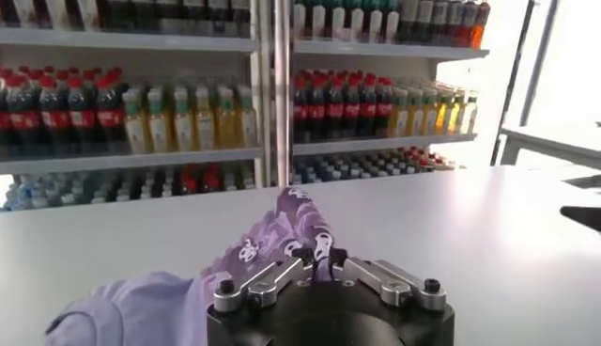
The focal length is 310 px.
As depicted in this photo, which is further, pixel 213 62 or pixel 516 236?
pixel 213 62

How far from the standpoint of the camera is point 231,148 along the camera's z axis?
1098 millimetres

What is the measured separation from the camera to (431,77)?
1.659 meters

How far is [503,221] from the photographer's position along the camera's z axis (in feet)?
1.728

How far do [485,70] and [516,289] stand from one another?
1.338 m

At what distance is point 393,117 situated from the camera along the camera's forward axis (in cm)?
126.4

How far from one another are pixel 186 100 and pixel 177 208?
60.3 cm

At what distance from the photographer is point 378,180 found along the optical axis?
667 mm

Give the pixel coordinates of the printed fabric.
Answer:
(283, 227)

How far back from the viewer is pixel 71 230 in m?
0.441

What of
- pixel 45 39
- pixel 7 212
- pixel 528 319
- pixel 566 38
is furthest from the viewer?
pixel 566 38

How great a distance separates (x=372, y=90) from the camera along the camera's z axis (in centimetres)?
119.0

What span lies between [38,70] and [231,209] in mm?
949

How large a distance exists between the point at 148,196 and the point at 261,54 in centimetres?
61.6

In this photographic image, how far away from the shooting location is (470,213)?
21.57 inches

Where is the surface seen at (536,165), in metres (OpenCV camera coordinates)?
(1.938, -0.083, 2.535)

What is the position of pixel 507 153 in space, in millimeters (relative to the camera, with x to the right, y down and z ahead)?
(835, -91, 1250)

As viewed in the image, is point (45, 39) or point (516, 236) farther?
point (45, 39)
